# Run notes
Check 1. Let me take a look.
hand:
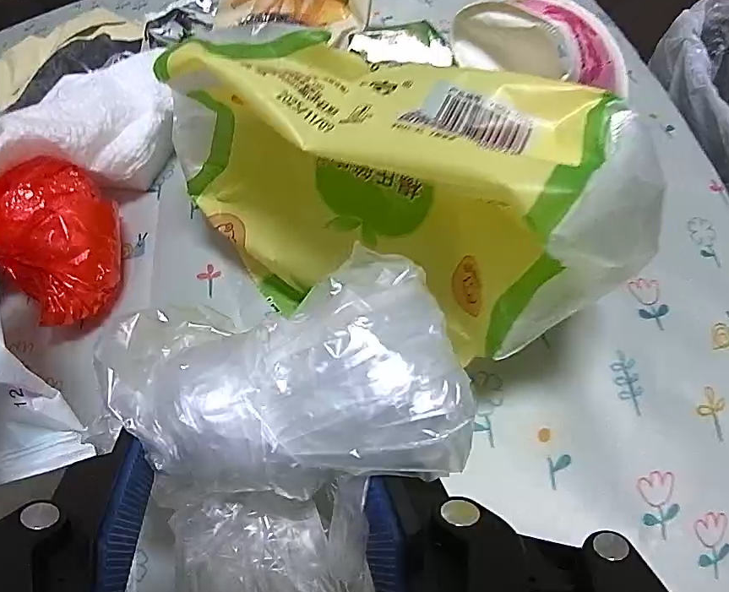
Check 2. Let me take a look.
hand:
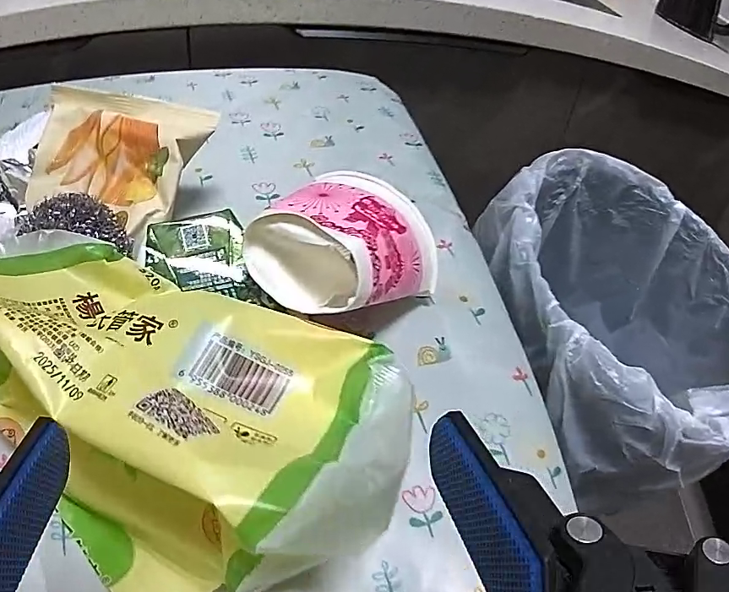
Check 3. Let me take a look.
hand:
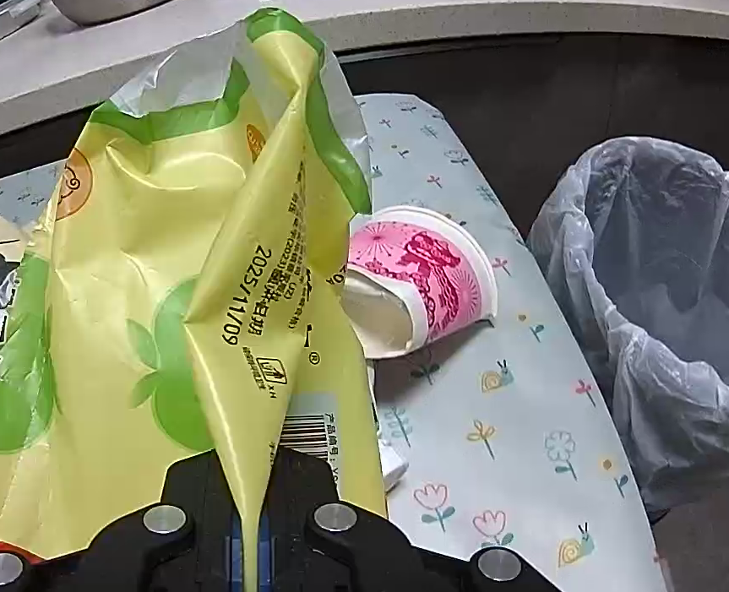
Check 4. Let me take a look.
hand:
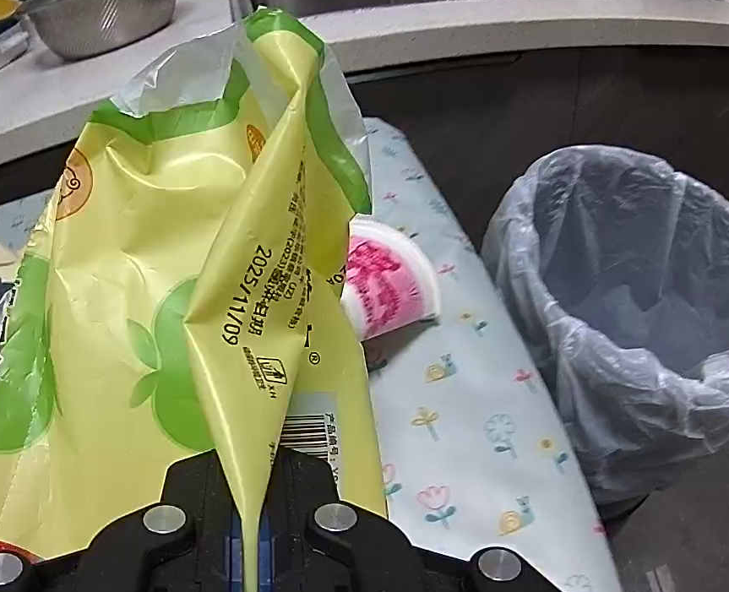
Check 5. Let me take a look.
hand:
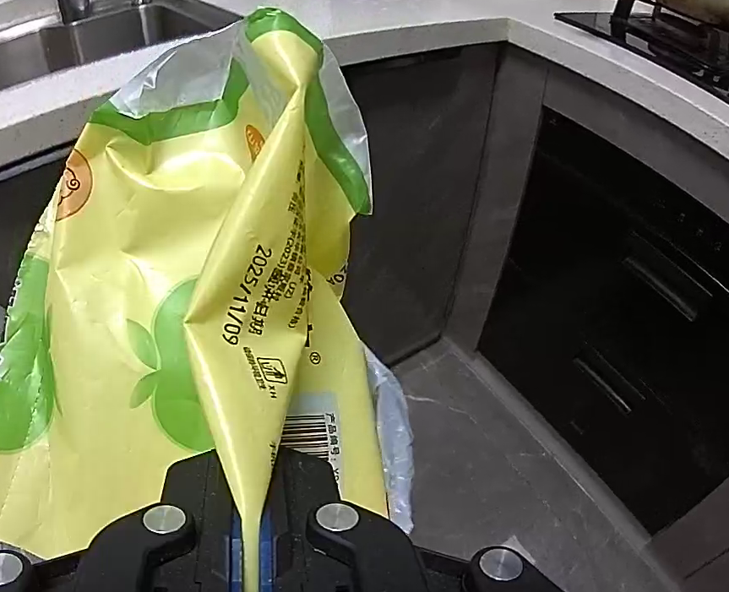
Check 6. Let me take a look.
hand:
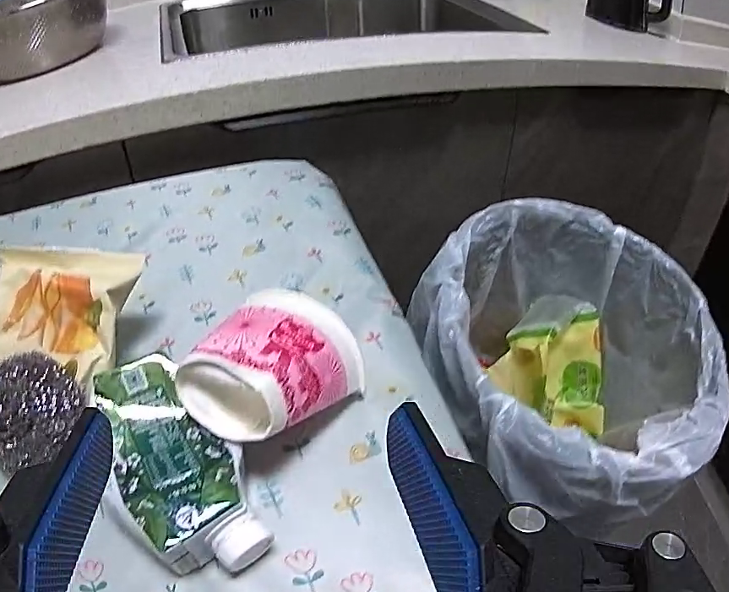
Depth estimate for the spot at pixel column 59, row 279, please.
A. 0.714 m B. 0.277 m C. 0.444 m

B.

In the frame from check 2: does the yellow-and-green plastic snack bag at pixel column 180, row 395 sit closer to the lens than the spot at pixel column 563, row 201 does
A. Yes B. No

A.

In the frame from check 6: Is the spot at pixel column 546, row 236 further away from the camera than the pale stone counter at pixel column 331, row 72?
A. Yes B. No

B.

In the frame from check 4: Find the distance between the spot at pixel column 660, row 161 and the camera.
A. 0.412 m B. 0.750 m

A.

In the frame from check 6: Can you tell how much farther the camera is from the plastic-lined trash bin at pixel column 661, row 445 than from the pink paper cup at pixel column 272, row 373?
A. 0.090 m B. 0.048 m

B.

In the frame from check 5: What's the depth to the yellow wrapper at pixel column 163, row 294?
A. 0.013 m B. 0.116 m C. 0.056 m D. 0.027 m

B.

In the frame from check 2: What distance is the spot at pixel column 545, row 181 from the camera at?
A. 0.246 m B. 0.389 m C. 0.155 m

B.

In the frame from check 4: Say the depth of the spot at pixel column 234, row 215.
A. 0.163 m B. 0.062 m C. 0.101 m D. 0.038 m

C.

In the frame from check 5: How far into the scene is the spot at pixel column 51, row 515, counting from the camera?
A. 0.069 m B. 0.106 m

B.

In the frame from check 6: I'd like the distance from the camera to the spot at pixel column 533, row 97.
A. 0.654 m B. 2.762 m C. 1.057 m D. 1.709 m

A.

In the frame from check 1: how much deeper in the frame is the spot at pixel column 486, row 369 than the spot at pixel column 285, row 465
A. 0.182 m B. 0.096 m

B.

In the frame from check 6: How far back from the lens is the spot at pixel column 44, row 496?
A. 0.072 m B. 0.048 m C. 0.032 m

A.

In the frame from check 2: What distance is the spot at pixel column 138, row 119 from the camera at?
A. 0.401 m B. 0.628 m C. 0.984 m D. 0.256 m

D.

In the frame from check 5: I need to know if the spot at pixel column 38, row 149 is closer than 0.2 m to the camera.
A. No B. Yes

A.

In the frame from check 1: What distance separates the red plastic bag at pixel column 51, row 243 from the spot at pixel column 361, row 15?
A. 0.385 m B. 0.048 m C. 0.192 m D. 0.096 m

C.

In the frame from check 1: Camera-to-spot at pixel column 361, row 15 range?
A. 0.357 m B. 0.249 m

B.

